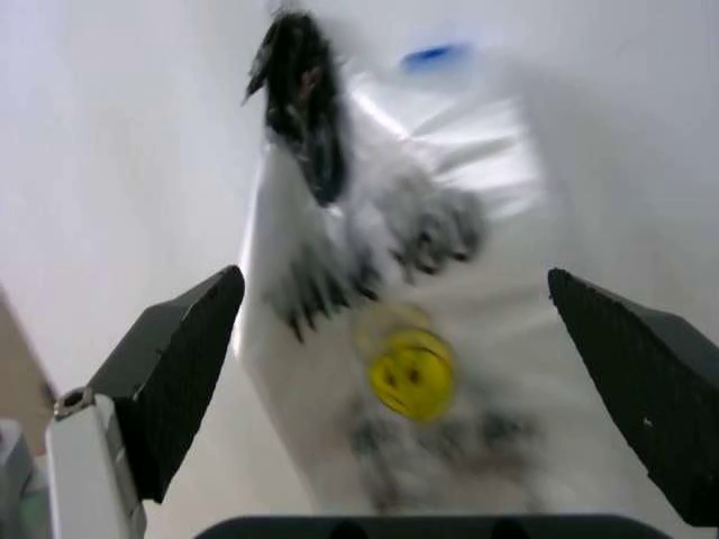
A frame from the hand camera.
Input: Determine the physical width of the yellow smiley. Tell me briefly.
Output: A grasp on the yellow smiley requires a jaw opening of about 7.7 centimeters.
